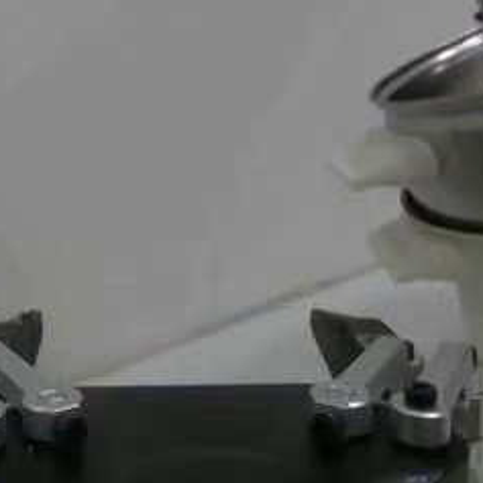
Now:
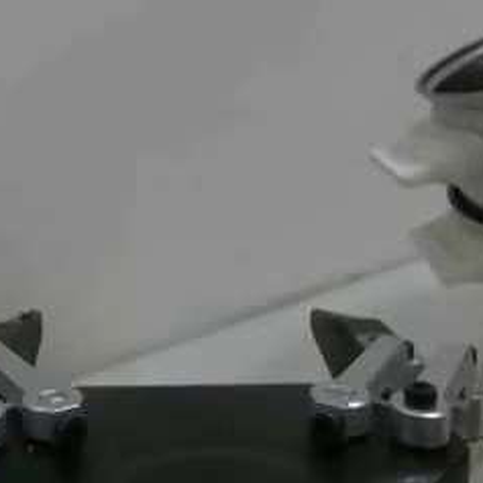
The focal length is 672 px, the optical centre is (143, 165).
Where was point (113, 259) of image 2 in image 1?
[90, 270]
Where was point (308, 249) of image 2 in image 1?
[280, 256]
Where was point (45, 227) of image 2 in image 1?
[23, 240]
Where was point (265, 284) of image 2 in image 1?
[239, 291]
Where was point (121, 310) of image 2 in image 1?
[99, 321]
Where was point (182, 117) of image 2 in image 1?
[154, 129]
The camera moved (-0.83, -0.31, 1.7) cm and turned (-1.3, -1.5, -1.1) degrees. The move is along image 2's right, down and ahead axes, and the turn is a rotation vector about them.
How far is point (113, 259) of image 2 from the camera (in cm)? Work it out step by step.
Same point in image 1: (90, 270)
Lens distortion: small
With the camera's turn undone = (90, 270) rotated by (1.3, 1.5, 1.1) degrees = (106, 253)
Disparity in x = 106 - 113 = -7 px, too small to triangulate
Depth: about 74.0 cm
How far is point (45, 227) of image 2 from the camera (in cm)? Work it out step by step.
Same point in image 1: (23, 240)
Lens distortion: small
With the camera's turn undone = (23, 240) rotated by (1.3, 1.5, 1.1) degrees = (40, 222)
Disparity in x = 40 - 45 = -5 px, too small to triangulate
Depth: about 74.0 cm
